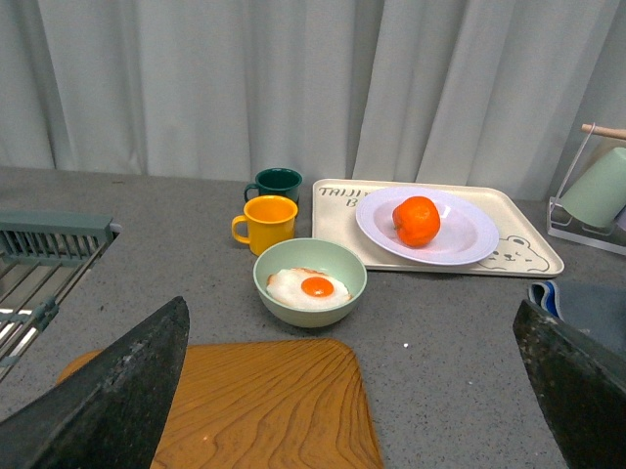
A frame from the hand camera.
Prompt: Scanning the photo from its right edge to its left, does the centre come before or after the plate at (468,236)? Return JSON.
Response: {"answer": "after"}

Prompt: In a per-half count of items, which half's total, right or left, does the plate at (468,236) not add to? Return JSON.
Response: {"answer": "left"}

